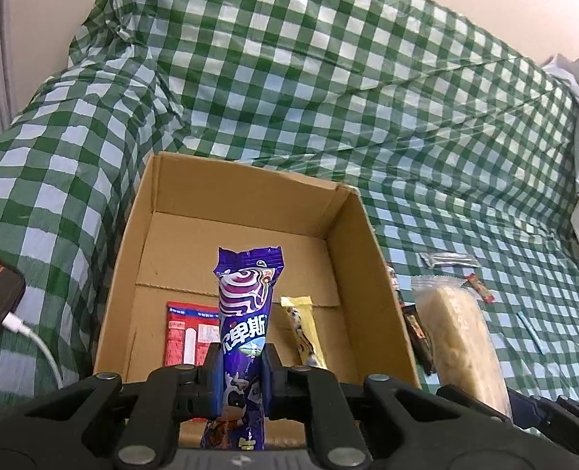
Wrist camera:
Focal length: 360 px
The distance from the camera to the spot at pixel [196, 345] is 357 mm.
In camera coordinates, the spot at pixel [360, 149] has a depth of 739 mm.
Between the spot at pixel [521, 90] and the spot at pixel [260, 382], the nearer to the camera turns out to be the spot at pixel [260, 382].
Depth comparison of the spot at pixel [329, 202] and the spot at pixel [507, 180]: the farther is the spot at pixel [507, 180].
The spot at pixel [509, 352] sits 539 mm from the camera.
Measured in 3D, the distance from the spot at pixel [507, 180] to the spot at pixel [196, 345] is 897 mm.
